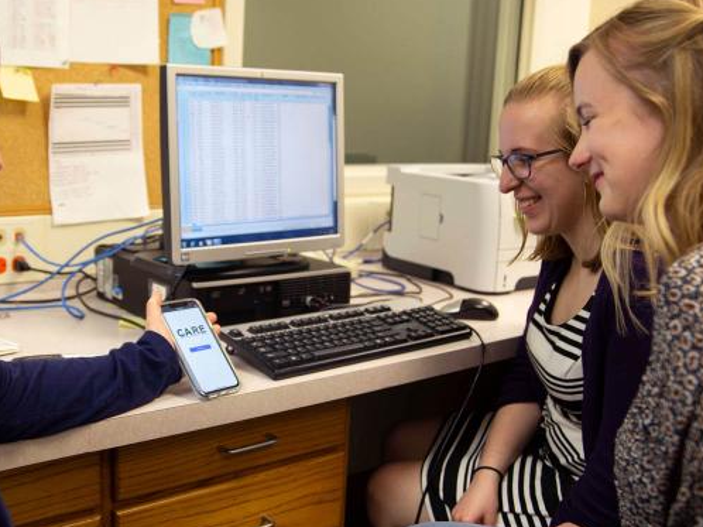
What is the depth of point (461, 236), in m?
1.805
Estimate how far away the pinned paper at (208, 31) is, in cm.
188.3
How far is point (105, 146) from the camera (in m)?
1.779
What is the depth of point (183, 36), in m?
1.858
